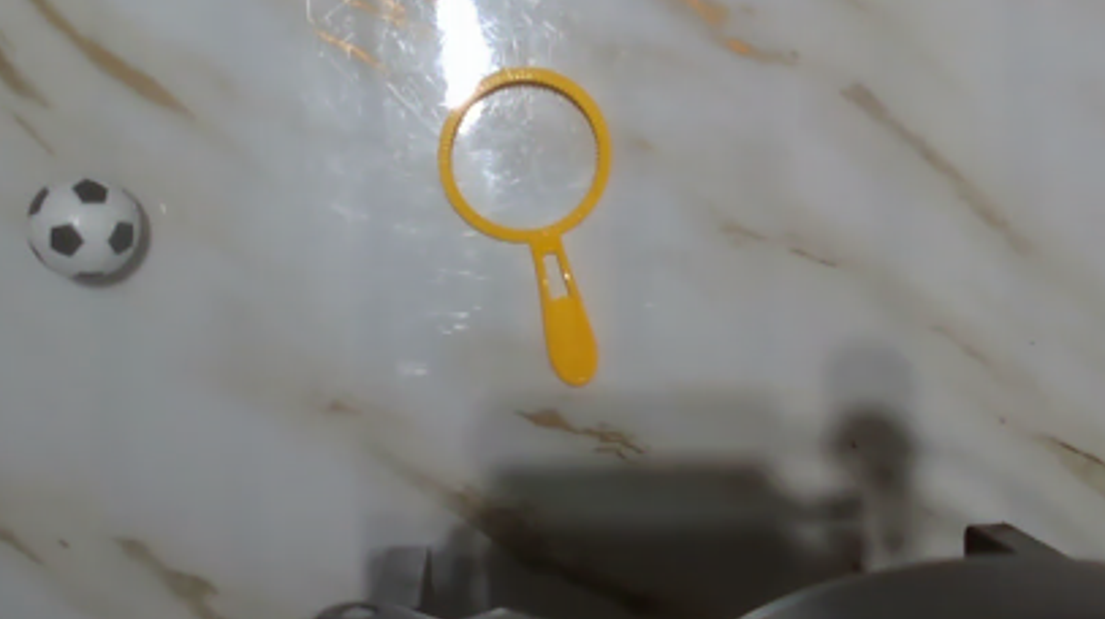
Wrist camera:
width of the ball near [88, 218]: 3.5 cm
